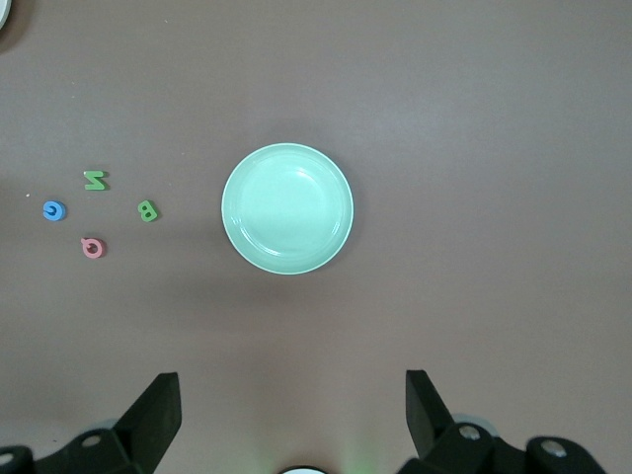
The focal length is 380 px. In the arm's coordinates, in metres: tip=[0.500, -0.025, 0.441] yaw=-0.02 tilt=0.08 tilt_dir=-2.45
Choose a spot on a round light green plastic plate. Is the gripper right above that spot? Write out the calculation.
Round light green plastic plate: at (286, 201)
Spot straight below the gripper: (325, 229)
Offset right in the image ≈ -0.059 m
Offset up in the image ≈ 0.044 m
Image right, in the arm's axes = (cos(yaw), sin(yaw)) = (cos(-0.02), sin(-0.02)) = (1.000, -0.020)
Image up, in the arm's axes = (-sin(yaw), cos(yaw)) = (0.020, 1.000)
Move = offset right × image right + offset up × image up = -0.059 × (1.000, -0.020) + 0.044 × (0.020, 1.000) = (-0.058, 0.045) m
Target = tip + move = (0.500, -0.025) + (-0.058, 0.045) = (0.442, 0.020) m
Distance to move = √((-0.058)² + 0.045²) = 0.073 m
Lined up (within 0.02 m)? 0.073 ≥ 0.02, so no
